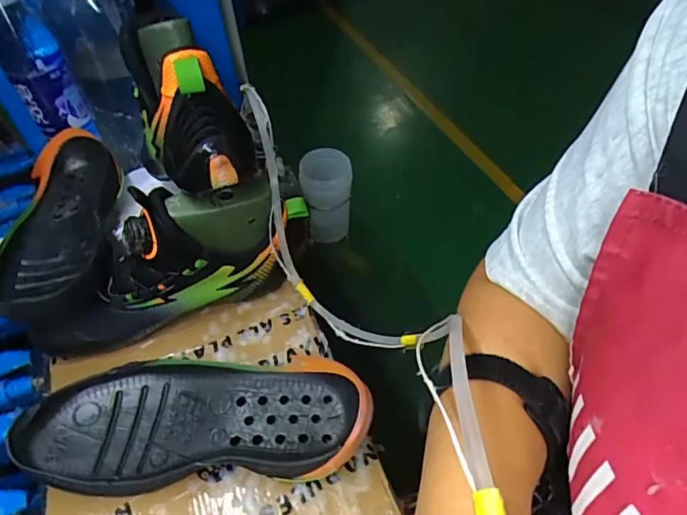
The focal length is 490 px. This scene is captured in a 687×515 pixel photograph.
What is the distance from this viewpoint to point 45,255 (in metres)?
0.44

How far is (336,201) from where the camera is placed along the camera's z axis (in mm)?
706

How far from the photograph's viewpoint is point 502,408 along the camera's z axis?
23.3 centimetres

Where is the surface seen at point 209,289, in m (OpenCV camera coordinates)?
(-0.117, 0.028, 0.425)

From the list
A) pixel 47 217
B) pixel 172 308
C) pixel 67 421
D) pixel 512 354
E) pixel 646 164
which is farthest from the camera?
pixel 47 217

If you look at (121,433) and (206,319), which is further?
(206,319)

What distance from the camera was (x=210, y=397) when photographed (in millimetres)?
381

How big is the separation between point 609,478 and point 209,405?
28.2 cm

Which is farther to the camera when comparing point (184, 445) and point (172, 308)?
point (172, 308)

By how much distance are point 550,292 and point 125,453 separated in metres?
0.31

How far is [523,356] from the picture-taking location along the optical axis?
0.26 metres

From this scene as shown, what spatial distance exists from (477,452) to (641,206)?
0.12 m

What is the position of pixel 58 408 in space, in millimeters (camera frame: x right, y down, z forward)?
(-216, 115, 369)

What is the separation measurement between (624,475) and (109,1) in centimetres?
56.3

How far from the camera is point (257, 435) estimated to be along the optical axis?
0.35m

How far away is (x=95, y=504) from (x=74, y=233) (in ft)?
0.78

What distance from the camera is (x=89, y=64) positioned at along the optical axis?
0.52 meters

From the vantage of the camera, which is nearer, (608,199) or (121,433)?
(608,199)

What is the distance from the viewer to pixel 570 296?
0.879ft

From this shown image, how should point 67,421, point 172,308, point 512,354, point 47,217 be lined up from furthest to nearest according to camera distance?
point 47,217
point 172,308
point 67,421
point 512,354

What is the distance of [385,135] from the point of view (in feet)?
7.68

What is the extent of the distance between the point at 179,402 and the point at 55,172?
0.30 m

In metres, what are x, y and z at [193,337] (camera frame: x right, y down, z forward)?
(-0.138, 0.074, 0.449)
